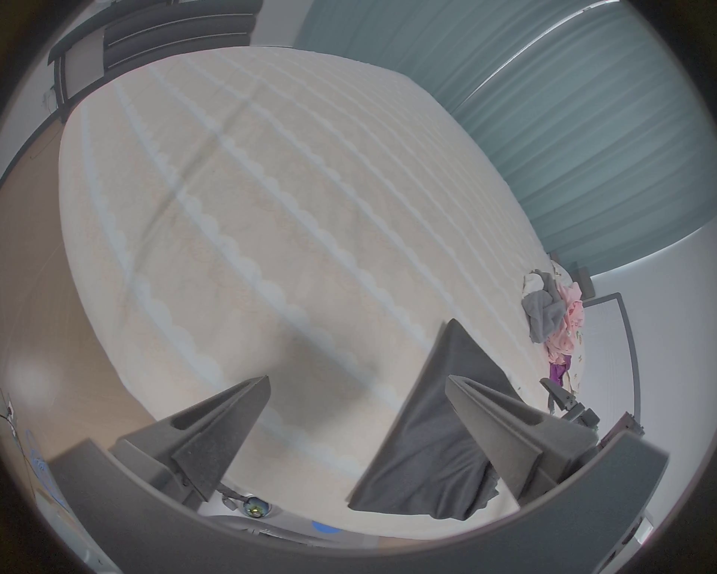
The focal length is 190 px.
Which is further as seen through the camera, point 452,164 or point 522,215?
point 522,215

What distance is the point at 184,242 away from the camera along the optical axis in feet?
0.408

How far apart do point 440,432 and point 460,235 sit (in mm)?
318

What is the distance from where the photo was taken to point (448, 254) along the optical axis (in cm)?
29.1

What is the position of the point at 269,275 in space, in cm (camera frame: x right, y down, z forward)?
(-7.6, -1.1, 15.6)

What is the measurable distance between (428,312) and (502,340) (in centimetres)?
22.0

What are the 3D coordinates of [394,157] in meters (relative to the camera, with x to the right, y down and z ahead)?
(0.066, -0.234, 0.304)

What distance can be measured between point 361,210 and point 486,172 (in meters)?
0.775

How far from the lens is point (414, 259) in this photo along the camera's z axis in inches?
9.70

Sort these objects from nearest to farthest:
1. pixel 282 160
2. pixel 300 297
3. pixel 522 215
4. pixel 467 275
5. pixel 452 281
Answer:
pixel 300 297 → pixel 282 160 → pixel 452 281 → pixel 467 275 → pixel 522 215

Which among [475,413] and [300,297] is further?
[300,297]

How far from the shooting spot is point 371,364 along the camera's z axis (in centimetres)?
17.8

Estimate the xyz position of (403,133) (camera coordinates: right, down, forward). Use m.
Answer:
(0.104, -0.348, 0.360)

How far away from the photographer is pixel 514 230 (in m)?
0.582

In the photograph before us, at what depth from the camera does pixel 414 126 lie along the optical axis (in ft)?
1.346

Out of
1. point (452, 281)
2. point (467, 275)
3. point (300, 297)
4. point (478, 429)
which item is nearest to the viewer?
point (478, 429)

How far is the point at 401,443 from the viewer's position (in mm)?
151

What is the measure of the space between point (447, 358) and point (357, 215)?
19.6 centimetres

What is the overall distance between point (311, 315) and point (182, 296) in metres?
0.107

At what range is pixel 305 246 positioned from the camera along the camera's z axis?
18.0cm

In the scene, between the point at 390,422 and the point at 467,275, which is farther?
the point at 467,275

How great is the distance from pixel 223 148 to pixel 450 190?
1.358 feet

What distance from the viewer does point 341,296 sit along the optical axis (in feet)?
0.602
